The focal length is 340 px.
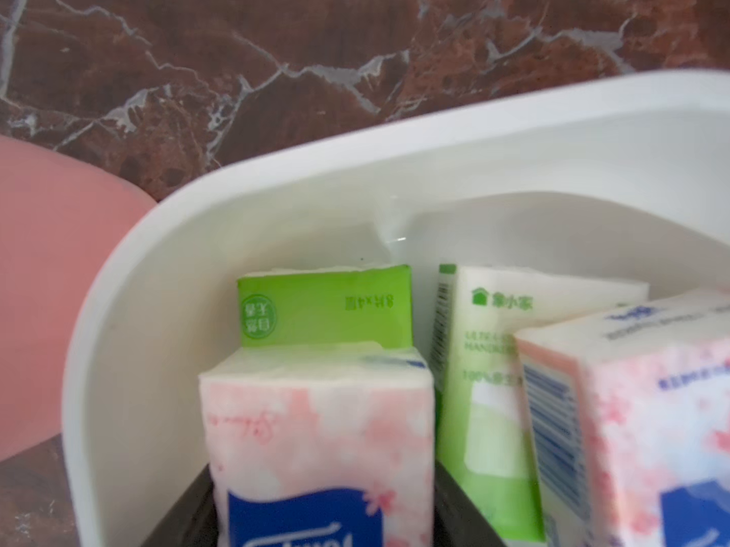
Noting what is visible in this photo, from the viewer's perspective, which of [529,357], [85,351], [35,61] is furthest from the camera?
[35,61]

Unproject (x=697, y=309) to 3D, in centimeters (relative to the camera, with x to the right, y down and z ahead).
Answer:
(7.3, 0.8, 8.7)

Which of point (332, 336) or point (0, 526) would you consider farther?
point (0, 526)

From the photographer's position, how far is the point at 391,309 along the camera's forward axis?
0.320 ft

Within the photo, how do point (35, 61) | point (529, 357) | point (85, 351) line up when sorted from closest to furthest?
point (85, 351)
point (529, 357)
point (35, 61)

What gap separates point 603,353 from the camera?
74 millimetres

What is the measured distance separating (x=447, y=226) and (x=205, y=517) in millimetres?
106

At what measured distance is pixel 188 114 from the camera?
0.12 meters

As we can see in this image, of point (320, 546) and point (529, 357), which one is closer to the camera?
point (320, 546)

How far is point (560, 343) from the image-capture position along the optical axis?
0.08 m

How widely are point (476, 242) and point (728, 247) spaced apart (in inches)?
2.28

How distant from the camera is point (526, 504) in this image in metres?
0.10

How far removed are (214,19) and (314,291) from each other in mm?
106

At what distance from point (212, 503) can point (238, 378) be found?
0.03 m

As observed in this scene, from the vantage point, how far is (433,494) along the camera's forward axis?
0.07 m

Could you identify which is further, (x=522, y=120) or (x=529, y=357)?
(x=529, y=357)

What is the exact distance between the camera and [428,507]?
69mm

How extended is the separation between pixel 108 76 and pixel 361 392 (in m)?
0.15

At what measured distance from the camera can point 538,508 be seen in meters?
0.10

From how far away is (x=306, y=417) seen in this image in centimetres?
6.6

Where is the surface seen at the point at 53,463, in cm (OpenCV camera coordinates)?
(-13.1, 7.5, 12.7)

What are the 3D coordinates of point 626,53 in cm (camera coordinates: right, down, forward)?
(8.8, -7.0, 13.1)

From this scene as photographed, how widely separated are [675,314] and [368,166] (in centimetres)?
7.6
